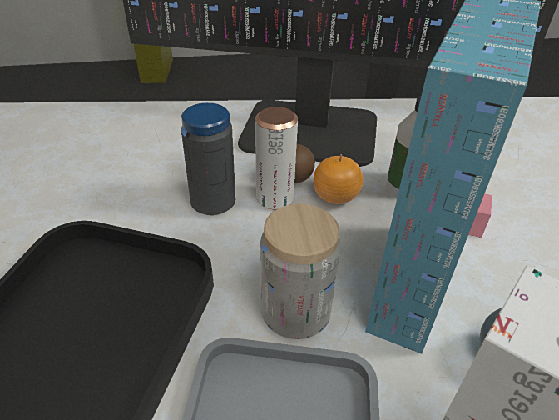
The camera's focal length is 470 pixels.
### Looking at this photo, what's the depth of the can @ 275,157?
Approx. 23.5 inches.

### I'm checking: the jar @ 209,157 further than 50 inches from the camera?
No.

### depth check: the point at 284,224 vs the box @ 451,162, which is farther
The point at 284,224.

### How far does the box @ 451,162 sit from the jar @ 209,157?
Approx. 12.2 inches.

### Is the point at 4,355 farther from the camera than the point at 102,262?
No.

### Is it the point at 375,239 or the point at 254,367 that's closer to the camera?
The point at 254,367.

### I need to know: is the point at 228,168 over 20 inches from the camera?
Yes.

